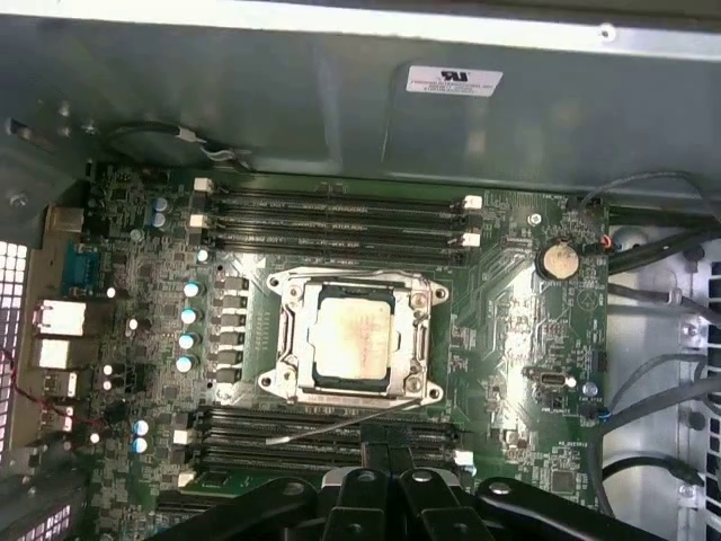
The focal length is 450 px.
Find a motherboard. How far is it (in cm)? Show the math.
Position in the image: (278, 307)
Opposite edges: (96, 352), (605, 359)
Size in the image = sqrt((605 - 96)^2 + (359 - 352)^2) = 509 px
Real size ≈ 28.9 cm
Depth = focal length * real size / size in the image = 450 * 28.9 / 509 = 25.6 cm
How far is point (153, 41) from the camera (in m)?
0.137
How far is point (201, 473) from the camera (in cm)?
24.0
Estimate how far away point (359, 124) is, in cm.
19.1
